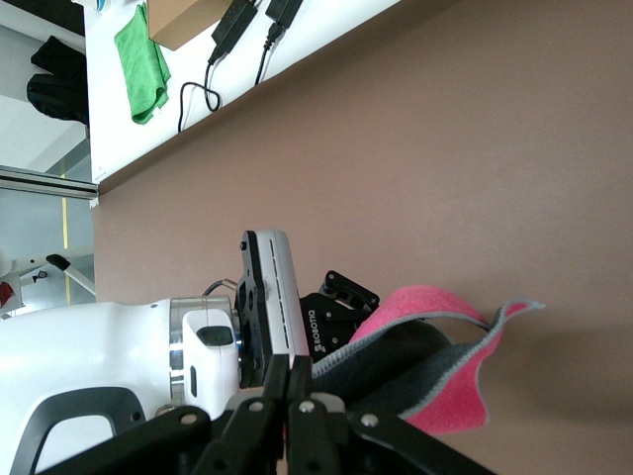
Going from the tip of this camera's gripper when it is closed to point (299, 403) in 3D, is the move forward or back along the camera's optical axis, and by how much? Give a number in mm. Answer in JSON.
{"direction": "back", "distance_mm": 44}

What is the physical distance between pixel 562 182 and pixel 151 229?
874mm

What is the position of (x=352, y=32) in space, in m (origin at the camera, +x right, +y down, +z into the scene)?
(0.056, -0.348, 0.639)

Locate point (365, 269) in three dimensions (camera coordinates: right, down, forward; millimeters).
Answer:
(72, 48, 599)

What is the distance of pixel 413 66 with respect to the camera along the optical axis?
571 mm

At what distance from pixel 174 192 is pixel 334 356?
0.81m

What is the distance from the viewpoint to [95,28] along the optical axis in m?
1.22

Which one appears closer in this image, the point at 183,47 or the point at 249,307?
the point at 249,307

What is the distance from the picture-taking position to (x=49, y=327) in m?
0.26

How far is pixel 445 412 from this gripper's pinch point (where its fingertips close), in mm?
108

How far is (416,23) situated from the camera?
0.57m

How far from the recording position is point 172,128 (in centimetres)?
92.5

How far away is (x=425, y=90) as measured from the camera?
1.832 ft

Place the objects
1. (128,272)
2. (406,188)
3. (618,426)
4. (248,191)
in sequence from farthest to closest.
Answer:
(128,272), (248,191), (406,188), (618,426)

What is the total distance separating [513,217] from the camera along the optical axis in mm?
480

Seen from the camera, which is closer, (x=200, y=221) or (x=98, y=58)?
(x=200, y=221)

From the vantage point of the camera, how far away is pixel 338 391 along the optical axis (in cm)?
19.5

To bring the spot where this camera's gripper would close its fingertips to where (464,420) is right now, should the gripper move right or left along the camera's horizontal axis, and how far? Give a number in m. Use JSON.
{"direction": "right", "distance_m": 0.097}

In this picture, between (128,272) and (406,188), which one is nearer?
(406,188)

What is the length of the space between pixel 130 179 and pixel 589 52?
102.3cm

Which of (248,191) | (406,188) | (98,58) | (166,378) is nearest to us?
(166,378)

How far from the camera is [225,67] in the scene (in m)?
0.82

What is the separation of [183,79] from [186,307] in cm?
79.9

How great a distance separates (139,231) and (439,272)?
2.575ft

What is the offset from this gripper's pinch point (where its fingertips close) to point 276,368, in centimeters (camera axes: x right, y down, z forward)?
(-0.5, -1.0, -1.8)

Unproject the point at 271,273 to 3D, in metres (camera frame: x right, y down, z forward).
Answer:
(-0.033, 0.024, 0.264)
